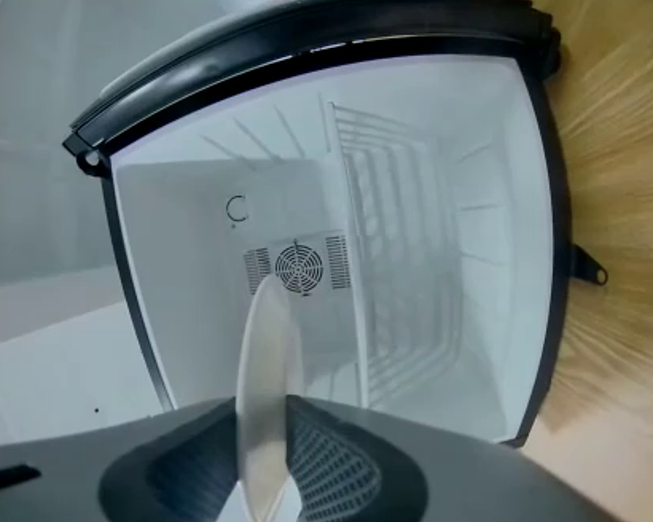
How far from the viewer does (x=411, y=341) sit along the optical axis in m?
0.41

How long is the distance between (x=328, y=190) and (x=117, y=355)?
293.4cm

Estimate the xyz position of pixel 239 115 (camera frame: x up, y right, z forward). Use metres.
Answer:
(0.137, -0.073, 0.197)

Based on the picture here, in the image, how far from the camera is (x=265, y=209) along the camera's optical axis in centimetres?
39.3

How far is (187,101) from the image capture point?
0.555ft

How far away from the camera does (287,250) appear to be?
0.40m

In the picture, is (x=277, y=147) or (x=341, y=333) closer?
(x=277, y=147)

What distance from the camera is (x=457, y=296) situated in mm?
381

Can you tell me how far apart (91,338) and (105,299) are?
5.016 ft

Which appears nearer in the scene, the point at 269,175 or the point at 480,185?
the point at 480,185

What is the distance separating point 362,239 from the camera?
0.40 metres

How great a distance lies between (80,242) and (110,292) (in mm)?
694

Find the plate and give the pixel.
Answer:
(268, 358)

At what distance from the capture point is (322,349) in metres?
0.42

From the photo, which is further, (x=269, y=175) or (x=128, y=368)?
(x=128, y=368)

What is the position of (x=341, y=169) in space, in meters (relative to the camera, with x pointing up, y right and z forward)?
(0.086, 0.016, 0.226)

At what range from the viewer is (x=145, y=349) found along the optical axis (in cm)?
21.9

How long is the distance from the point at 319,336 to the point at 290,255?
153 mm
